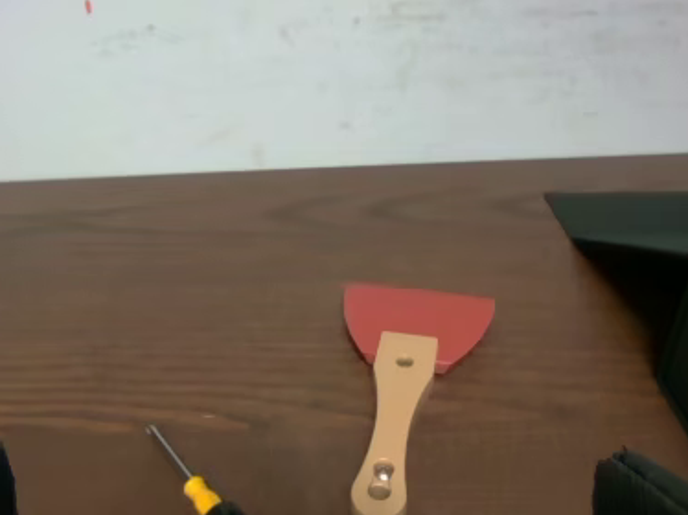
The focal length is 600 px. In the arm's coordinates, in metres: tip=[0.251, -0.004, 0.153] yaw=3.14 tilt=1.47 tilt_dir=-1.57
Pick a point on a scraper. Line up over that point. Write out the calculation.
Scraper: at (405, 387)
Spot straight below the gripper: below the image
Error right in the image ≈ 0.046 m
Error up in the image ≈ 0.175 m
Image right, in the arm's axes = (cos(yaw), sin(yaw)) = (cos(3.14), sin(3.14)) = (-1.000, 0.002)
Image up, in the arm's axes = (-sin(yaw), cos(yaw)) = (-0.002, -1.000)
Move = error right × image right + error up × image up = 0.046 × (-1.000, 0.002) + 0.175 × (-0.002, -1.000) = (-0.046, -0.175) m
Goal = tip + move = (0.251, -0.004) + (-0.046, -0.175) = (0.205, -0.179) m
Distance to move = √((-0.046)² + (-0.175)²) = 0.181 m
Lined up before moving (within 0.02 m)? 0.181 ≥ 0.02, so no
